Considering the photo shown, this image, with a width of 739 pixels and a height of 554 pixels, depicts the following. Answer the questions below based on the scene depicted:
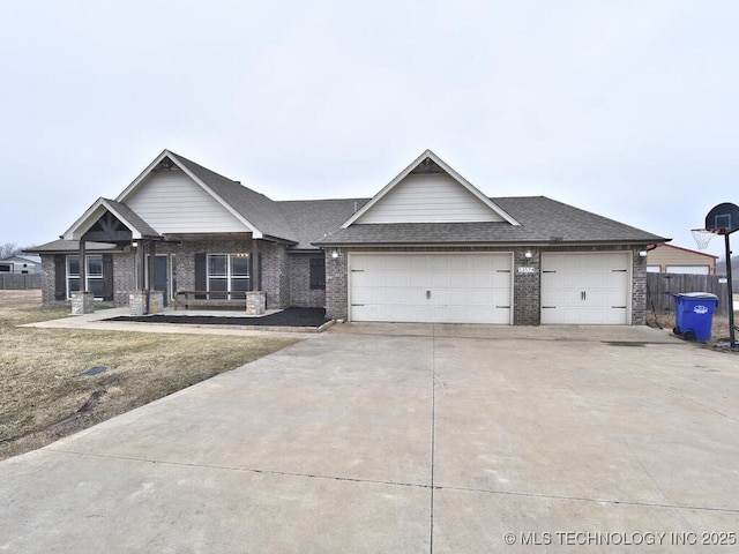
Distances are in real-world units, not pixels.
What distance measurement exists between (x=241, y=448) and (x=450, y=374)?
3865mm

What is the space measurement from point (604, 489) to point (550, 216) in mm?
13117

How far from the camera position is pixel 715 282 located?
1451 cm

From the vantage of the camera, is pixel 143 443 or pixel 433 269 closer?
pixel 143 443

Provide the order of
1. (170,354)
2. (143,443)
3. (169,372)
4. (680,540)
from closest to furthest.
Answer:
(680,540), (143,443), (169,372), (170,354)

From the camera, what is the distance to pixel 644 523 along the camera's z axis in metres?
2.57

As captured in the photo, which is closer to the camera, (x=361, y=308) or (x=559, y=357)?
(x=559, y=357)

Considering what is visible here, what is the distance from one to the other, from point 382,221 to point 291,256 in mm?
5294

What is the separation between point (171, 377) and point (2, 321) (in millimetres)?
11661

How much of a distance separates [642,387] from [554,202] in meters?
12.1

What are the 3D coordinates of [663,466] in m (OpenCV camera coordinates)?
(2.67, 1.73, 3.34)

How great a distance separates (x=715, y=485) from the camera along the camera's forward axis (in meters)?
3.05

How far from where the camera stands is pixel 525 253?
12039 millimetres

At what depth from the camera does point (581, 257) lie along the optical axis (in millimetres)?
12297

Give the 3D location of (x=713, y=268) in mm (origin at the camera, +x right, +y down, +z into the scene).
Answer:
(30652, -773, 32781)

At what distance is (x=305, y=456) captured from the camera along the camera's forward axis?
3.50 meters

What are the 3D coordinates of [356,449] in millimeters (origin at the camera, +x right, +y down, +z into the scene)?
(-132, 1710, 3639)

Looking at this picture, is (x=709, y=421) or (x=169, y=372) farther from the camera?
(x=169, y=372)

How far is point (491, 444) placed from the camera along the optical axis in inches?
148

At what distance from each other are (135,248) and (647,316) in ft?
70.5

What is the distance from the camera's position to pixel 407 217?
13523 mm

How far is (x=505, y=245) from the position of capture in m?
11.9

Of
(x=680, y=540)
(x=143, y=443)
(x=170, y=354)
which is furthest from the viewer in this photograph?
(x=170, y=354)
